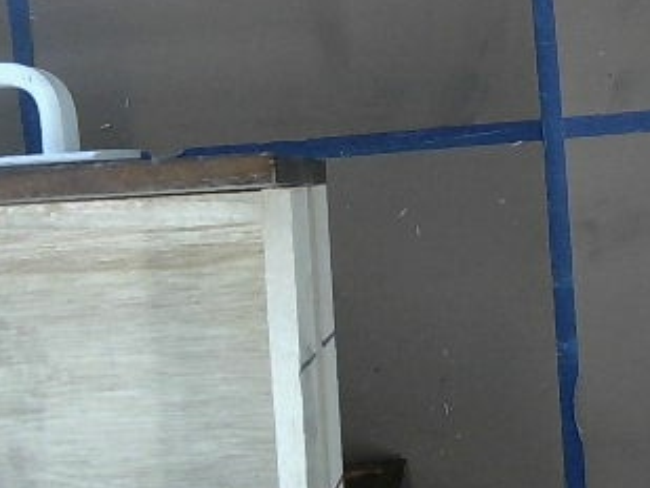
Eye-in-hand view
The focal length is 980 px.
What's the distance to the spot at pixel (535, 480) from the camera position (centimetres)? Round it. about 47 centimetres
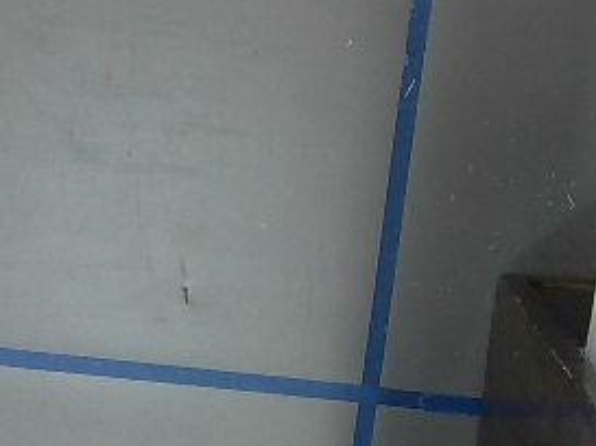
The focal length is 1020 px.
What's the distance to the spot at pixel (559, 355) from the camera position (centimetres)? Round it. about 40 centimetres
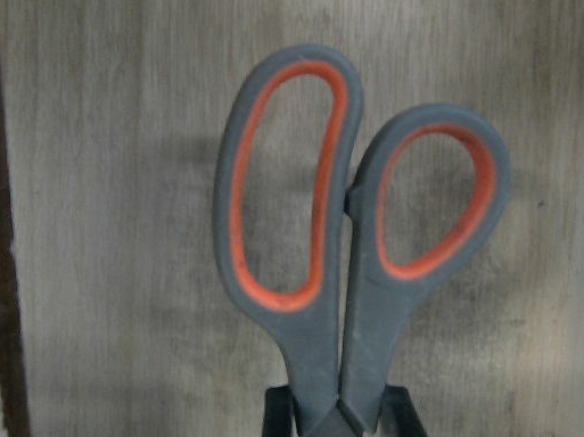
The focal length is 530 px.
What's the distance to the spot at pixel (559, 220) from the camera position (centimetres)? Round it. about 18 centimetres
